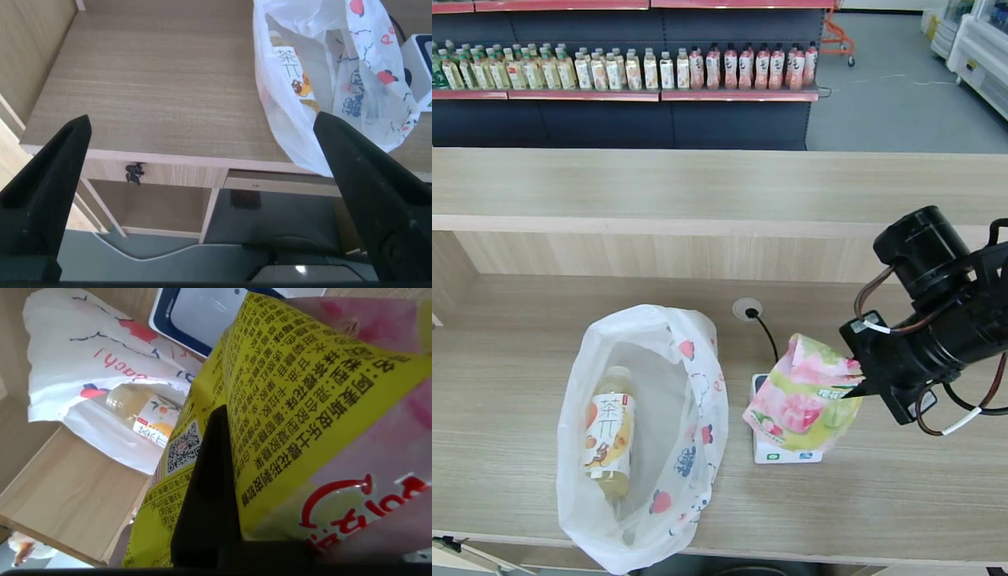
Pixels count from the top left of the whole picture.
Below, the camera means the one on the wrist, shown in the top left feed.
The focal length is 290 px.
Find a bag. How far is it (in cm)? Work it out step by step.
Position in the image: (349, 78)
Edges: (257, 91), (399, 44)
Apparent size = √((399 - 257)² + (91 - 44)²) = 150 px
Actual size ≈ 22.8 cm
Distance = focal length × actual size / apparent size = 290 × 22.8 / 150 = 44.1 cm
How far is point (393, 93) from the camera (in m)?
0.405
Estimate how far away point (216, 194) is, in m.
0.615
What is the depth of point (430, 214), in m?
0.077
